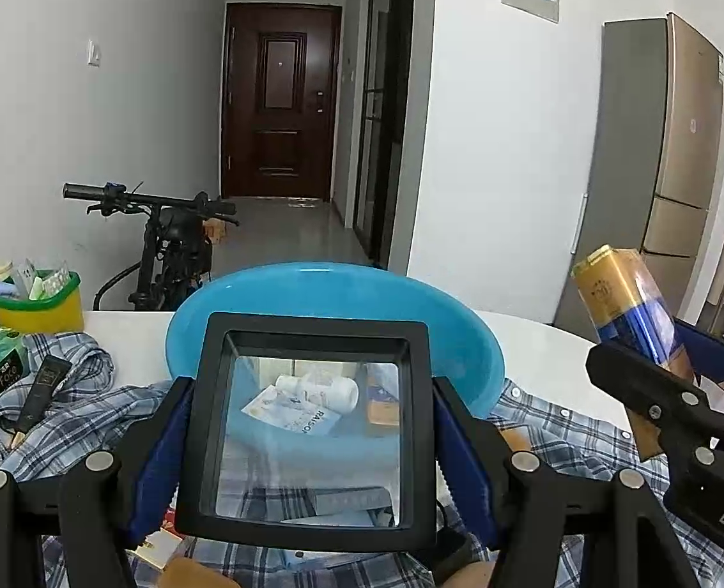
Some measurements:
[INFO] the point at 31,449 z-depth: 0.23 metres.
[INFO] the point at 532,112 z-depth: 1.53 metres.
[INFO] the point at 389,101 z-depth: 2.33 metres.
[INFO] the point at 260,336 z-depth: 0.11 metres.
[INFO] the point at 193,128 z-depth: 2.55 metres.
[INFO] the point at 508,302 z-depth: 2.00 metres.
